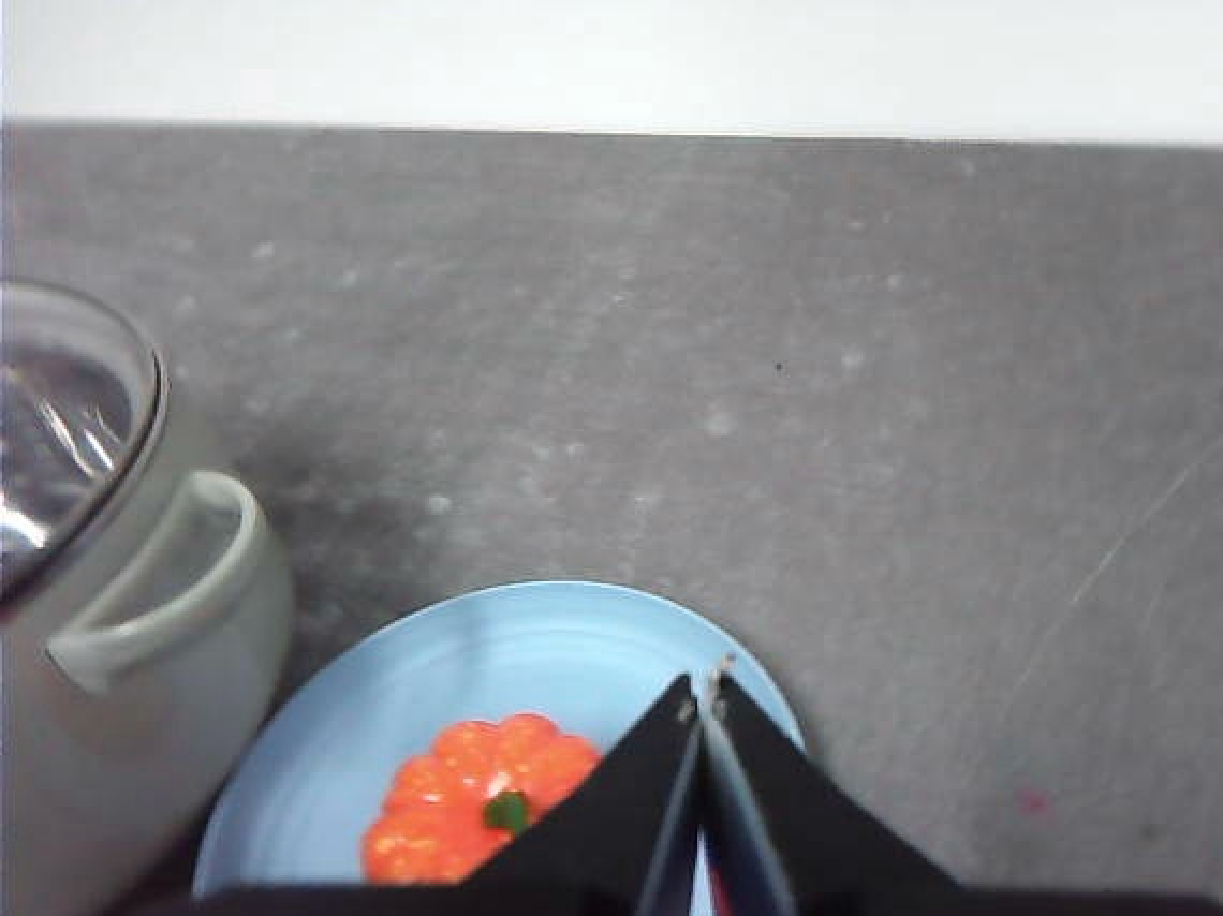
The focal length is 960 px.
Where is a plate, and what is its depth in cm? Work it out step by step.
Position in the image: (325, 784)
Edges: (222, 794), (736, 641)
Apparent size = sqrt((736 - 222)^2 + (794 - 641)^2) = 536 px
True size: about 18.4 cm
Depth = focal length * true size / apparent size = 960 * 18.4 / 536 = 33.0 cm
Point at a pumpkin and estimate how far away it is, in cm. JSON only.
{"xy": [477, 801], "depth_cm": 28.7}
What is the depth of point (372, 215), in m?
0.679
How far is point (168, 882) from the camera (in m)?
0.334
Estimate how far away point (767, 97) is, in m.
0.712
